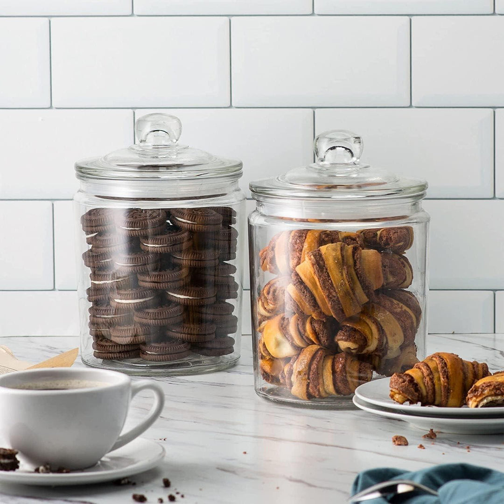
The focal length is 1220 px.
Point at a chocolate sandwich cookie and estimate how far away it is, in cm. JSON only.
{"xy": [196, 219], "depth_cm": 102.8}
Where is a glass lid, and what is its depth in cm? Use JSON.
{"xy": [338, 175], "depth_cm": 96.7}
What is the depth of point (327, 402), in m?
0.940
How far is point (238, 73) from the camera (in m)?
1.177
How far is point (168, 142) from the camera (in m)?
1.077
